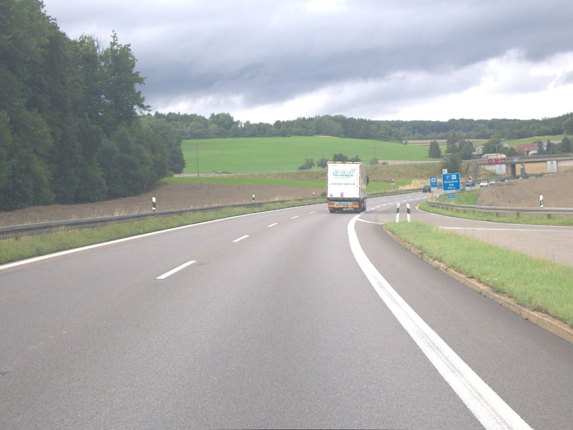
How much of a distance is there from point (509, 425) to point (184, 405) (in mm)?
2343

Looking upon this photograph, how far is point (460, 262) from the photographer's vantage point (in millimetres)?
23956

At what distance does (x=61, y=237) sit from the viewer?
33142mm

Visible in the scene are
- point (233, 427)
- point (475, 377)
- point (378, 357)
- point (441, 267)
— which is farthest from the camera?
point (441, 267)

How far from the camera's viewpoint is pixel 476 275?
21.4m

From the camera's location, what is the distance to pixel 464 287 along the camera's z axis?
20163 mm

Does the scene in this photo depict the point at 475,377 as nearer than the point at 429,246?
Yes

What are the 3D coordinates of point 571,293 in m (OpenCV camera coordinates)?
(3.56, 0.98, 15.30)

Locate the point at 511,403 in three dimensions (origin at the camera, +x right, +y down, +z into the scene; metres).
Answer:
(1.68, 1.40, 9.13)

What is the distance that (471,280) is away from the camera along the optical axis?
854 inches

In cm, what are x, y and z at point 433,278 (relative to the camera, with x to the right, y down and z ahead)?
(269, 116, 2236)

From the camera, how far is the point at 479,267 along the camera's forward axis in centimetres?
2173

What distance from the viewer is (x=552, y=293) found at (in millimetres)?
15563

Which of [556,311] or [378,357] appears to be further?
[556,311]

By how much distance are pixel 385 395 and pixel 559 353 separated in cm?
317

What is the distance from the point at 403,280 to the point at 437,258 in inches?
219

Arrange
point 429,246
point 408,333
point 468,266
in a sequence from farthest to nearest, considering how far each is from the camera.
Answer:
point 429,246 → point 468,266 → point 408,333

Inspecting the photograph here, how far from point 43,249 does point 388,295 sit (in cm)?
1376

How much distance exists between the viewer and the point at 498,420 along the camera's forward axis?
8.47m

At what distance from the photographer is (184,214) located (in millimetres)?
57963

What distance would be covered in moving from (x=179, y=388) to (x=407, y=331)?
4851mm

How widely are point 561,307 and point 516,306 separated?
2093mm

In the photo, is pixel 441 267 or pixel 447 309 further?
pixel 441 267
